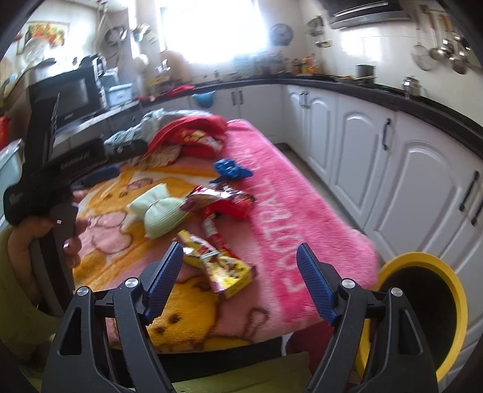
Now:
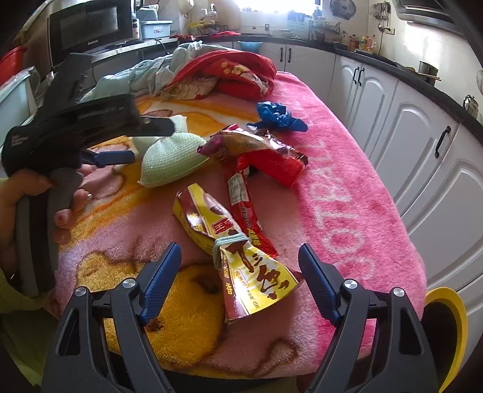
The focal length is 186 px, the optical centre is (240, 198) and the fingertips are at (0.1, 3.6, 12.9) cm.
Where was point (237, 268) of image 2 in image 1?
[217, 270]
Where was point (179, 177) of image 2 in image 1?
[171, 228]
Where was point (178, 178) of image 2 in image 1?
[171, 229]
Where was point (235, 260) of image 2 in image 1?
[215, 266]
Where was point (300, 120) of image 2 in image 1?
[246, 168]
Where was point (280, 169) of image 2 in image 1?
[234, 209]
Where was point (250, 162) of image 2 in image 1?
[214, 209]
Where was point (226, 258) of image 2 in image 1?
[209, 265]
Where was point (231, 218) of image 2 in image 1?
[208, 244]
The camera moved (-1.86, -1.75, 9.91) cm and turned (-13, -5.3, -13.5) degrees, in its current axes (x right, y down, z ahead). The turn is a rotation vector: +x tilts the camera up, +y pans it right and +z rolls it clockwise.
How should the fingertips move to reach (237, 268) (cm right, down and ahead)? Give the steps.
In image 1: (217, 270)
Lens distortion: small
With the camera's turn undone = (217, 270) rotated by (13, 5.3, 13.5) degrees = (225, 220)
Parallax in y = 220 − 268 = -48 px
Pixels from centre = 220 − 198 = 22 px
Depth = (focal length × move down − pixels from centre × move ahead) ÷ parallax = (186 × (-1.75) − 22 × 9.91) ÷ (-48) = (-325.5 − 218.02) ÷ (-48) = -543.52 ÷ (-48) = 11.3 cm
Right of the camera ≈ -0.2 cm
Down from the camera ≈ 4.5 cm
Offset = (right, down, depth) − fingertips = (-0.2, 4.5, 11.3) − (0.1, 3.6, 12.9) = (-0.3, 0.9, -1.6) cm
Would the fingertips close on that exact spot? yes
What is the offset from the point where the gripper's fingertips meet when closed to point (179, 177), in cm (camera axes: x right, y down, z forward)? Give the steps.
In image 1: (171, 228)
Lens distortion: too large to triangulate
Estimated depth ≈ 17.7 cm
Right of the camera ≈ -6.0 cm
Down from the camera ≈ -2.1 cm
Offset = (right, down, depth) − fingertips = (-6.0, -2.1, 17.7) − (0.1, 3.6, 12.9) = (-6.1, -5.7, 4.8) cm
Would the fingertips close on that exact spot? no
